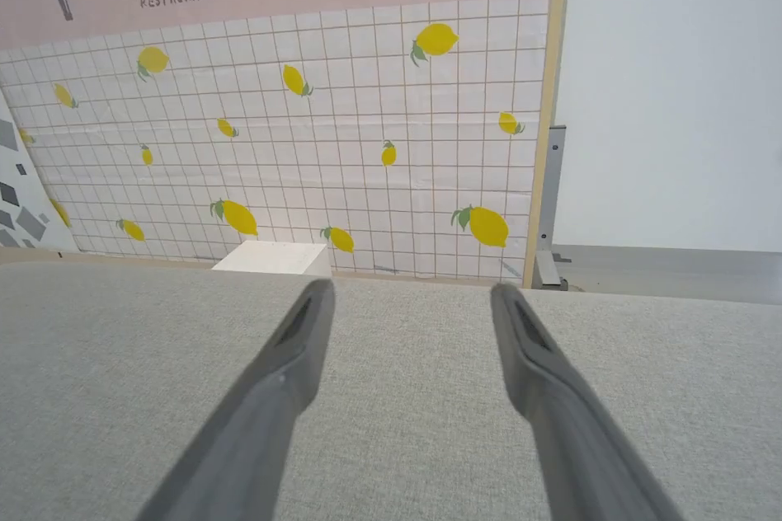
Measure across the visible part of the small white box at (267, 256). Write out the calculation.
Actual size ≈ 24.1 cm
Edges: (228, 254), (328, 260)
Size in pixels = √((328 − 228)² + (260 − 254)²) = 100 px
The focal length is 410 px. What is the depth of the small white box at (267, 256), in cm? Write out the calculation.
Depth = focal length × actual size / size in pixels = 410 × 24.1 / 100 = 98.8 cm
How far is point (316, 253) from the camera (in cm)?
93.9
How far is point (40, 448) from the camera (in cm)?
23.5
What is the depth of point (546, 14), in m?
0.662
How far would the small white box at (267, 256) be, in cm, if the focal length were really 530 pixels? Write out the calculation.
Depth = focal length × actual size / size in pixels = 530 × 24.1 / 100 = 127.7 cm
